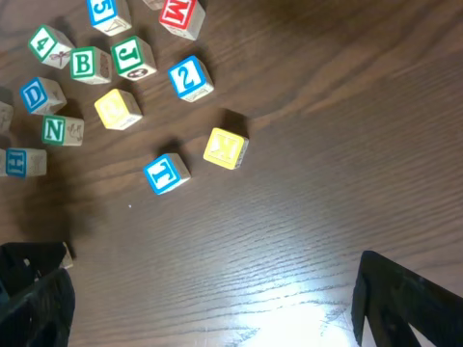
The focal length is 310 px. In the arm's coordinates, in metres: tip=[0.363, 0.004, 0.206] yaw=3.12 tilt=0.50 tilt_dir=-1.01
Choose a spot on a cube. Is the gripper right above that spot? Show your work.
Cube: at (132, 52)
Going straight down, the gripper lands at: (270, 204)
Offset right in the picture: about -0.128 m
Offset up in the picture: about 0.145 m
Picture right, in the arm's axes = (cos(yaw), sin(yaw)) = (cos(3.12), sin(3.12)) = (-1.000, 0.022)
Picture up, in the arm's axes = (-sin(yaw), cos(yaw)) = (-0.022, -1.000)
Move = offset right * picture right + offset up * picture up = -0.128 * (-1.000, 0.022) + 0.145 * (-0.022, -1.000) = (0.125, -0.148) m
New position = tip + move = (0.363, 0.004) + (0.125, -0.148) = (0.488, -0.144) m
Length of the move = sqrt(0.125^2 + (-0.148)^2) = 0.194 m
Lined up (within 0.02 m)? 0.194 >= 0.02, so no
